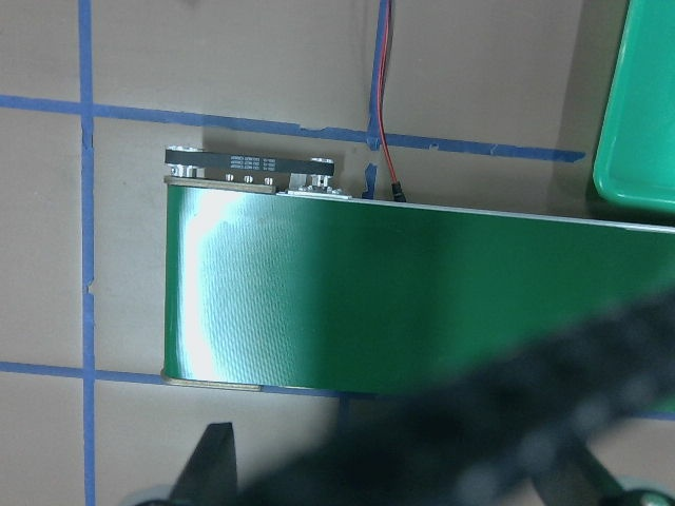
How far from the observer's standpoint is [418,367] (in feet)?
1.267

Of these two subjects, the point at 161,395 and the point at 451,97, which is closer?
the point at 451,97

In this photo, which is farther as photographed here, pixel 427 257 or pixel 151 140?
pixel 151 140

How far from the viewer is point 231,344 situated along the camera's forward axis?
376 mm

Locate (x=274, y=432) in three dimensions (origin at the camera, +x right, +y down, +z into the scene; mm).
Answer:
(-64, 172, 474)

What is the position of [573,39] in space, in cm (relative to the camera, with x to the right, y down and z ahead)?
(19.3, -17.8, 40.4)

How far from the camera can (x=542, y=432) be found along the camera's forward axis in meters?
0.139

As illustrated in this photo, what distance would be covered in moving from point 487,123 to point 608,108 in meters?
0.096

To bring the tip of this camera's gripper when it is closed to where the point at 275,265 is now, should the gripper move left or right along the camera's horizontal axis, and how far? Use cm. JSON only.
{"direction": "left", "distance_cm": 6.1}

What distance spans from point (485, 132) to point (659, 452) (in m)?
0.371

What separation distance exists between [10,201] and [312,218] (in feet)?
0.895

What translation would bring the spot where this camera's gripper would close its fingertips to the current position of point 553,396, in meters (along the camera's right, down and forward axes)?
(0.081, 0.005, 0.054)

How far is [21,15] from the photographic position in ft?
1.276

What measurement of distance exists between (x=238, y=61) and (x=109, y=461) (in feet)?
1.295

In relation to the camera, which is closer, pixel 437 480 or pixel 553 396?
pixel 437 480

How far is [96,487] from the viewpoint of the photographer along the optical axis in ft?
1.584

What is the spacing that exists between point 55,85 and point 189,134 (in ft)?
0.375

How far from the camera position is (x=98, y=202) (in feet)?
1.387

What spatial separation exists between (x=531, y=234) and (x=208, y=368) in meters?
0.267

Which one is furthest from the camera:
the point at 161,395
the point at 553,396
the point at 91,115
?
the point at 161,395

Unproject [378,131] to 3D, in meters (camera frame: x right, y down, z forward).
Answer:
(0.032, -0.105, 0.415)

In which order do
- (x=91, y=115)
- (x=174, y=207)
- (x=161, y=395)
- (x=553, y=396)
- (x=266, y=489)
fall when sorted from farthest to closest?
(x=161, y=395) → (x=91, y=115) → (x=174, y=207) → (x=553, y=396) → (x=266, y=489)

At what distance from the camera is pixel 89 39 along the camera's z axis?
0.394 meters

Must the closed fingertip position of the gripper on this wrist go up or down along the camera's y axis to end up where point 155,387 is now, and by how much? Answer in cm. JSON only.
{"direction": "down", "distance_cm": 6.8}

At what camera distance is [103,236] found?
16.89 inches

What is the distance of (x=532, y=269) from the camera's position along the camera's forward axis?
0.374m

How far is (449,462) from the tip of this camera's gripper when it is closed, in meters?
0.032
